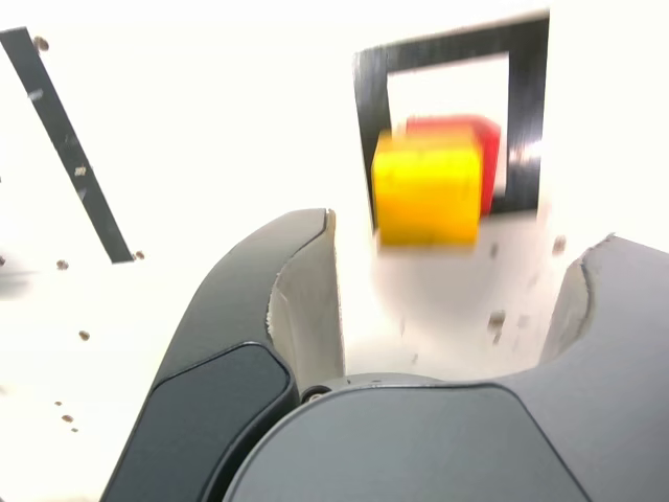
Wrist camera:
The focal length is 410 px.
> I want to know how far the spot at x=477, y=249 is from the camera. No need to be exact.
The z-distance from the camera to the spot at x=477, y=249 is 10 inches.
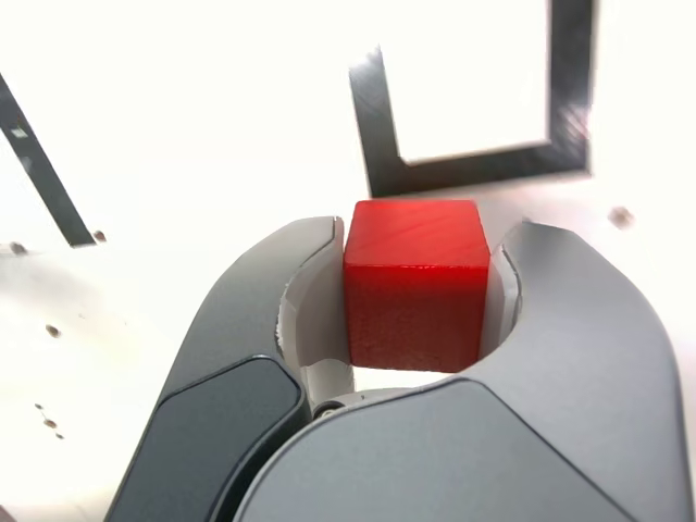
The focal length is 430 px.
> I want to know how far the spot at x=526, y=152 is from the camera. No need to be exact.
The z-distance from the camera to the spot at x=526, y=152 is 7 inches.
